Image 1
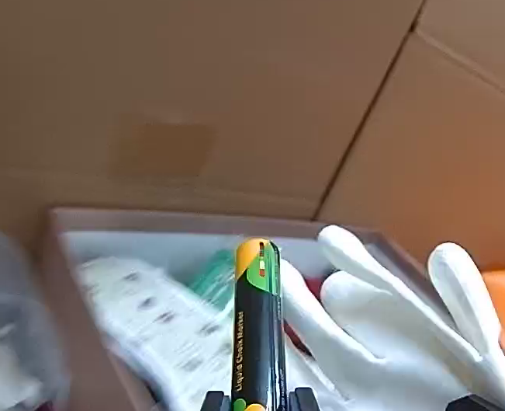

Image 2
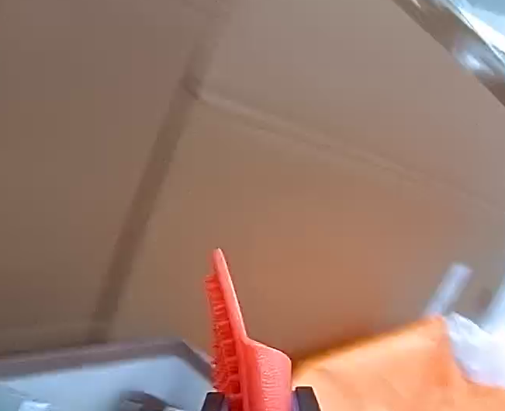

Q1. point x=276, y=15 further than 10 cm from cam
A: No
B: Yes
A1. B: Yes

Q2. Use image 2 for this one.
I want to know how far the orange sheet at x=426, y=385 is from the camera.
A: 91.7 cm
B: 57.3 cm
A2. B: 57.3 cm

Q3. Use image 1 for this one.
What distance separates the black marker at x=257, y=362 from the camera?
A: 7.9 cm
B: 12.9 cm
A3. B: 12.9 cm

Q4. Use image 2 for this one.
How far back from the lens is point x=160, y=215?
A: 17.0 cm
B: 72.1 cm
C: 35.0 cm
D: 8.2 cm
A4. C: 35.0 cm

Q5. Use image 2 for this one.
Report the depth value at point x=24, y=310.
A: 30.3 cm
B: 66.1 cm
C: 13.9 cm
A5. A: 30.3 cm

